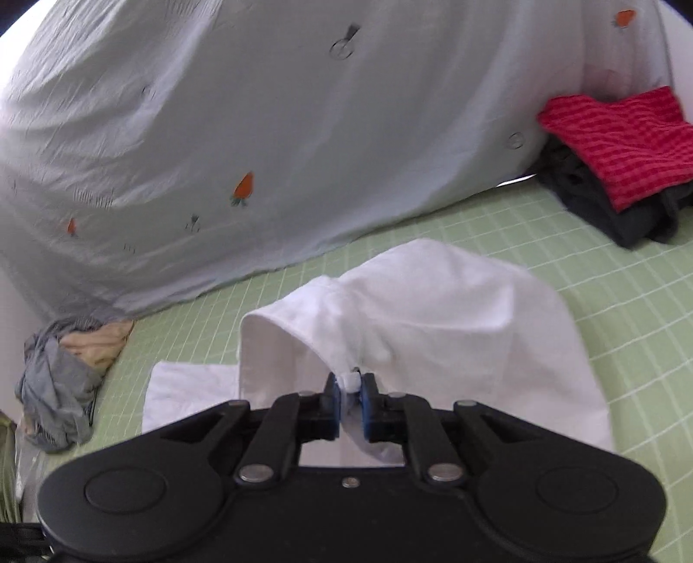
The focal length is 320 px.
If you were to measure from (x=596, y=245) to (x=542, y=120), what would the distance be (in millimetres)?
199

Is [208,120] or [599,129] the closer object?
[599,129]

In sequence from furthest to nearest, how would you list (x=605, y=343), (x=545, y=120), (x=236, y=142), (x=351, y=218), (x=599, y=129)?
(x=351, y=218) > (x=236, y=142) > (x=545, y=120) > (x=599, y=129) > (x=605, y=343)

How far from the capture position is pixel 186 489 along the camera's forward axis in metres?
0.046

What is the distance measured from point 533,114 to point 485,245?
0.227 m

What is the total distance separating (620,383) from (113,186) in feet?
2.578

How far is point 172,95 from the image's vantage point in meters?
0.353

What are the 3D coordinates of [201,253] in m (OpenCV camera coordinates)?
(-0.301, -0.089, 0.582)

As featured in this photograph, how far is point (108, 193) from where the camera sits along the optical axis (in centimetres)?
46.5

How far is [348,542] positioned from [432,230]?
46.4cm

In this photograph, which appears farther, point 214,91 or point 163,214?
point 163,214

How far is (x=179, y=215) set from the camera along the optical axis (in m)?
0.520

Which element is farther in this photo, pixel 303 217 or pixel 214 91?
pixel 303 217

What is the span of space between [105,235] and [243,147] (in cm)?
41.3

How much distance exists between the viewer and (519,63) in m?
0.316

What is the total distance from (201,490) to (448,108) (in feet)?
1.575

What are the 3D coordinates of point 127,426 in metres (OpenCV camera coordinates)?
(-0.362, 0.204, 0.390)

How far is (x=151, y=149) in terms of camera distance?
0.416 m

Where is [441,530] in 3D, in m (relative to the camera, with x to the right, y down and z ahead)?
(0.014, 0.037, 0.040)

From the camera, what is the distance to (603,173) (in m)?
0.284

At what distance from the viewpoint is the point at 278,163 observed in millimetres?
456

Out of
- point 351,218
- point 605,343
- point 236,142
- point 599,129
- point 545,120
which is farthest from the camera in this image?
point 351,218

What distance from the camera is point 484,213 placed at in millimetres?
445
